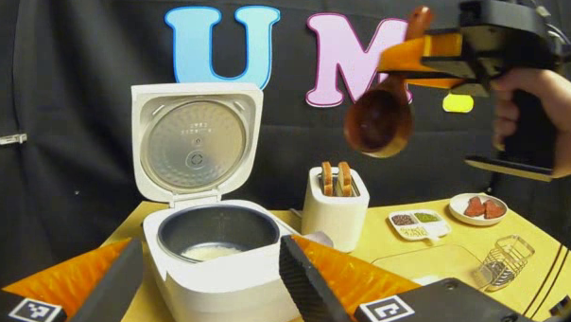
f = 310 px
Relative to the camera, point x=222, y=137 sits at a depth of fifty-five centimetres.
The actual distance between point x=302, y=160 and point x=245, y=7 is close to fifty-four centimetres.
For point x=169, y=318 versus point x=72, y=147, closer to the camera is point x=169, y=318.
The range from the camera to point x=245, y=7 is seventy-four centimetres.
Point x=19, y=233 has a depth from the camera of sixty-seven centimetres.
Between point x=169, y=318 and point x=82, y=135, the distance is sixty-seven centimetres.
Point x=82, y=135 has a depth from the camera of seventy-six centimetres.
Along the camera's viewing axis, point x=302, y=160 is ninety-two centimetres out.
